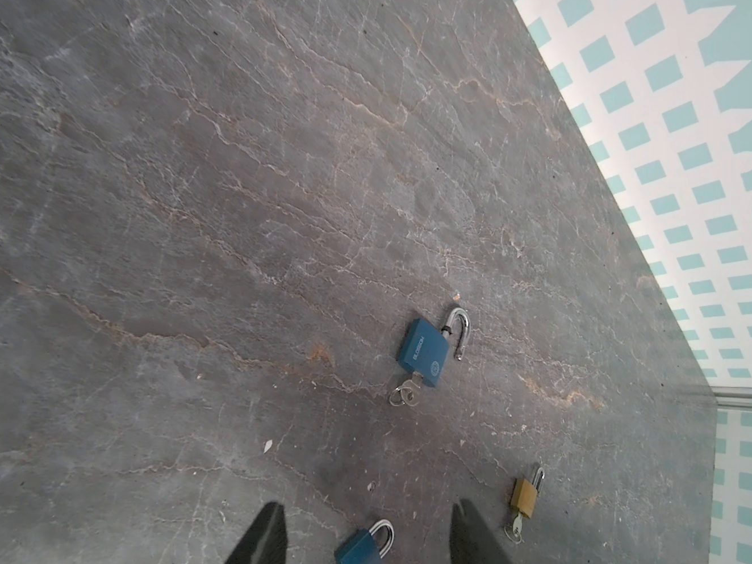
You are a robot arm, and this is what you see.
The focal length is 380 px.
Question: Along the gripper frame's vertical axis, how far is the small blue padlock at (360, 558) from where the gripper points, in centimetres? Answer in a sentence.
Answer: You'd move 14.6cm down.

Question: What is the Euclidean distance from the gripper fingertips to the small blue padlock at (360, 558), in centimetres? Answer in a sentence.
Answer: I estimate 16.8cm.

